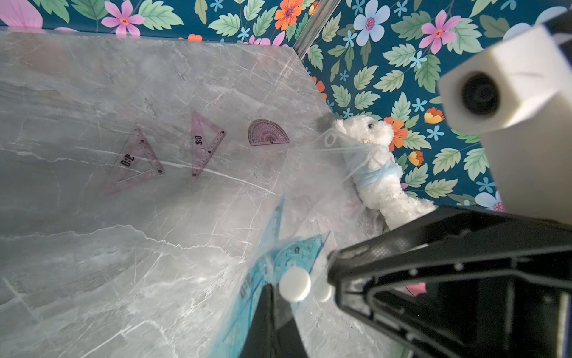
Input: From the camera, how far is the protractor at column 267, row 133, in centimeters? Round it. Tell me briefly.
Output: Measured from the camera, the protractor at column 267, row 133 is 42 cm away.
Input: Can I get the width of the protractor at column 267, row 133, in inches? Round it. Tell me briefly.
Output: The width across the protractor at column 267, row 133 works out to 2 in.
